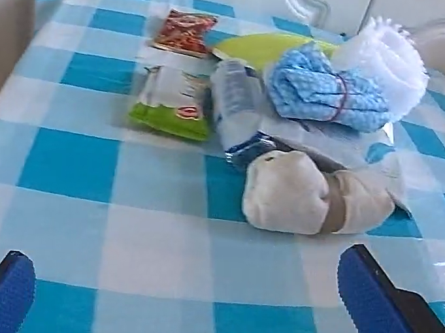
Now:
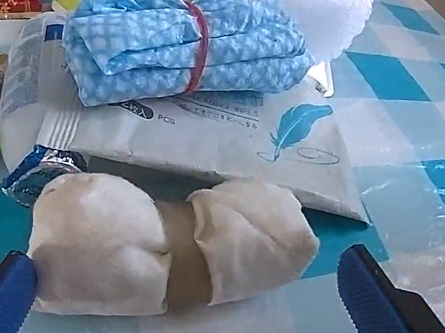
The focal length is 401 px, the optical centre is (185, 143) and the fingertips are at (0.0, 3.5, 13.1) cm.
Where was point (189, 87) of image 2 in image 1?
[333, 118]
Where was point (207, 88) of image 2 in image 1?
[339, 121]
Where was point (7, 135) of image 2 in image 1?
[229, 125]
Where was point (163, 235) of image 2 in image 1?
[327, 189]
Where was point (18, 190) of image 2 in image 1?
[236, 156]
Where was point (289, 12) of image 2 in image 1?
[383, 87]
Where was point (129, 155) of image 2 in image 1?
[304, 148]
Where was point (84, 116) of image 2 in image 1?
[278, 122]
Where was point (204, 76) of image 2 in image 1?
[341, 114]
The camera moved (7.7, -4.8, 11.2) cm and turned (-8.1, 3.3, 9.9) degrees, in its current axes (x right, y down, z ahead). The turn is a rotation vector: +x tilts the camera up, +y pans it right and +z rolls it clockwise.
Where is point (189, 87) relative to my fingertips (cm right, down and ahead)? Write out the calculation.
In image 1: (333, 118)
Lens distortion: too large to triangulate
Depth: about 14.7 cm
Right of the camera = (x - centre x) * depth / focal length = (189 - 185) * 14.7 / 401 = 0.1 cm
Down from the camera = (y - centre y) * depth / focal length = (87 - 143) * 14.7 / 401 = -2.1 cm
From the fingertips = (right, down, depth) - fingertips = (0.1, -2.1, 14.7) - (0.0, 3.5, 13.1) = (0.1, -5.6, 1.6) cm
If I closed now, would that point be between the fingertips? no
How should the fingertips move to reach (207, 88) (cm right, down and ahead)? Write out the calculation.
In image 1: (339, 121)
Lens distortion: too large to triangulate
Depth: about 15.1 cm
Right of the camera = (x - centre x) * depth / focal length = (207 - 185) * 15.1 / 401 = 0.8 cm
Down from the camera = (y - centre y) * depth / focal length = (88 - 143) * 15.1 / 401 = -2.1 cm
From the fingertips = (right, down, depth) - fingertips = (0.8, -2.1, 15.1) - (0.0, 3.5, 13.1) = (0.8, -5.6, 2.0) cm
If I closed now, would that point be between the fingertips? no
